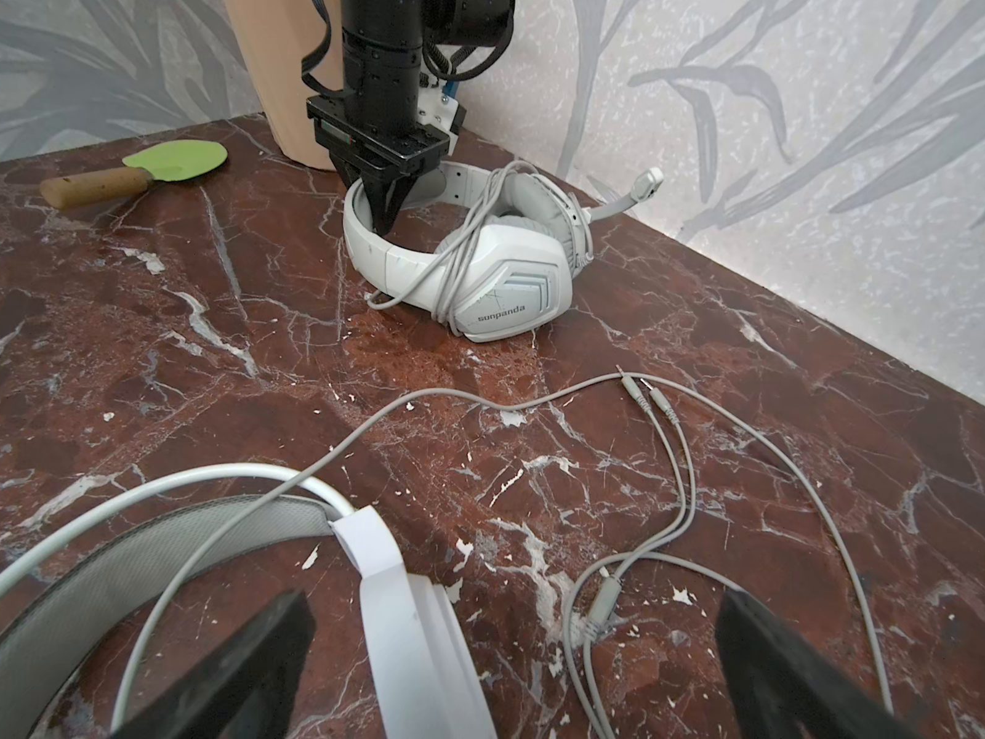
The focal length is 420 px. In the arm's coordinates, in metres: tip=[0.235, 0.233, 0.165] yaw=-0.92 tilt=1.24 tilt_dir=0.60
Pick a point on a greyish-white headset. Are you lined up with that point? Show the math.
Greyish-white headset: at (494, 274)
Spot straight below the gripper: (477, 676)
Gap right in the picture ≈ 0.005 m
Gap up in the picture ≈ 0.231 m
Picture right, in the arm's axes = (cos(yaw), sin(yaw)) = (cos(-0.92), sin(-0.92)) = (0.606, -0.796)
Picture up, in the arm's axes = (-sin(yaw), cos(yaw)) = (0.796, 0.606)
Move = gap right · picture right + gap up · picture up = 0.005 · (0.606, -0.796) + 0.231 · (0.796, 0.606) = (0.187, 0.136) m
New position = tip + move = (0.235, 0.233) + (0.187, 0.136) = (0.422, 0.369) m
Distance to move = √(0.187² + 0.136²) = 0.231 m
Lined up (within 0.02 m)? 0.231 ≥ 0.02, so no
